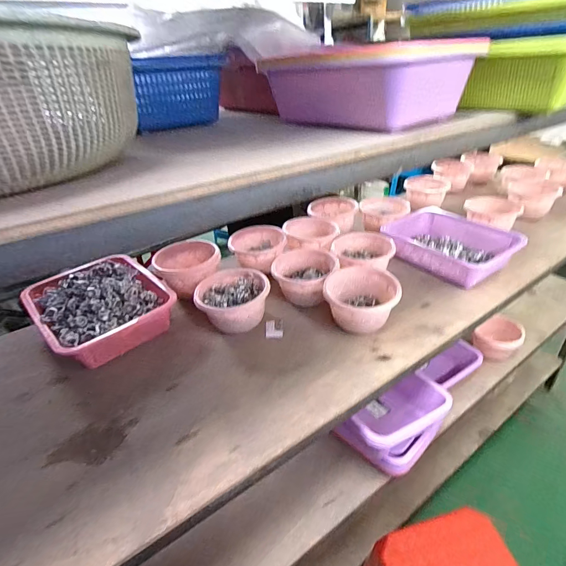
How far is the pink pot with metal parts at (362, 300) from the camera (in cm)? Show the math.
Edge pixels: (322, 294), (402, 294)
Actual size ≈ 16.3 cm
Apparent size = 402 − 322 = 80 px
Focal length ≈ 340 px
Depth = focal length × actual size / apparent size = 340 × 16.3 / 80 = 69.3 cm
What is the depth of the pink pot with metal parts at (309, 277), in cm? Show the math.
Edge pixels: (270, 268), (338, 268)
Actual size ≈ 15.3 cm
Apparent size = 338 − 270 = 68 px
Depth = focal length × actual size / apparent size = 340 × 15.3 / 68 = 76.5 cm
